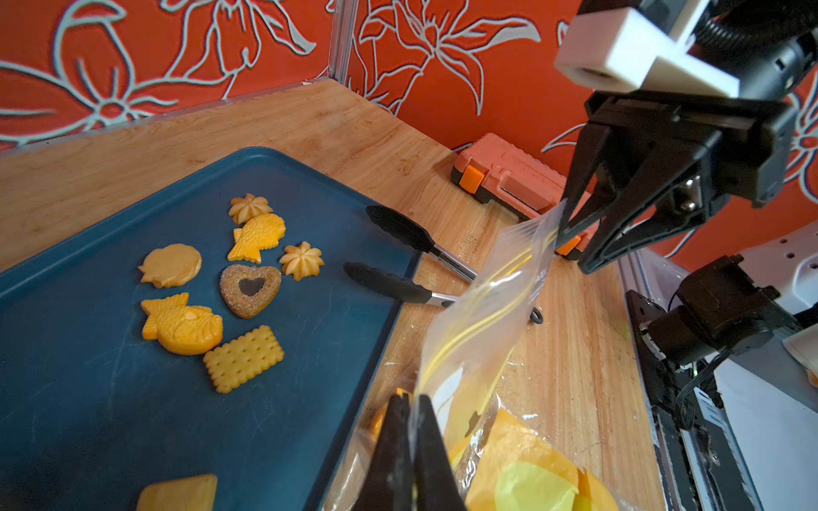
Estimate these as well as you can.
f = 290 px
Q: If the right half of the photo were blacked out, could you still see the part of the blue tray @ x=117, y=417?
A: yes
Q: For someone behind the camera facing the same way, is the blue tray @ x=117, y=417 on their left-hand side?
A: yes
